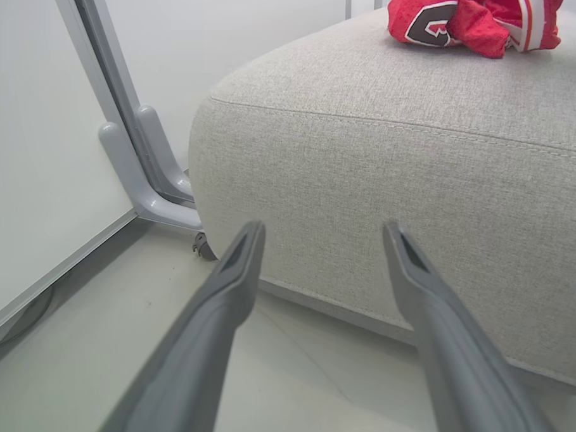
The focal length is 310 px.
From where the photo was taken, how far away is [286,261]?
360 mm

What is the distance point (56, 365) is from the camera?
19.33 inches

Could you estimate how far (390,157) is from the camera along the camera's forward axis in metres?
0.237

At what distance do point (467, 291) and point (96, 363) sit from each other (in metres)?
0.513

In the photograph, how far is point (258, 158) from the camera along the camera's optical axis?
0.985 feet

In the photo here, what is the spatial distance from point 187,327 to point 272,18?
0.980 meters

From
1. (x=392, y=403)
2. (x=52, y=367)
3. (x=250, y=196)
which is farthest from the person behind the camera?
(x=52, y=367)

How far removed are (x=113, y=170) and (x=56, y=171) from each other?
92mm

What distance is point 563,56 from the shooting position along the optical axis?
0.244 meters

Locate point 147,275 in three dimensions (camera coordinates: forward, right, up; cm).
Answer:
(61.0, -25.5, -10.8)

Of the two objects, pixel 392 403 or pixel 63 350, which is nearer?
pixel 392 403

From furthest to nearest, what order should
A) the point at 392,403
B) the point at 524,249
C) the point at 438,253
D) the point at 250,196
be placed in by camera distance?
the point at 392,403 → the point at 250,196 → the point at 438,253 → the point at 524,249

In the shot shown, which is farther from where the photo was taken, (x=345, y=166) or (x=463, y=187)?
(x=345, y=166)

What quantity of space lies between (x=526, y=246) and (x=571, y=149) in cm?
7.5

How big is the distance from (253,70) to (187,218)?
1.150 feet

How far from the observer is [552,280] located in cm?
20.7

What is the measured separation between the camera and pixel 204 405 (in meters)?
0.064

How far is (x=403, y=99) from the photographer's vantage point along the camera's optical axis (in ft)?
0.793

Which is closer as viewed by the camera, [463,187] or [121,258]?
[463,187]

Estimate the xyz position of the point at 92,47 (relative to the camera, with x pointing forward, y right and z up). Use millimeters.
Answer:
(502, -300, 261)

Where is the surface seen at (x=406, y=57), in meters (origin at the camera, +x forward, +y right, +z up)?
(0.283, 0.115, 0.156)

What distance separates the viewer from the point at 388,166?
0.784ft

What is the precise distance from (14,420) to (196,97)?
2.019ft
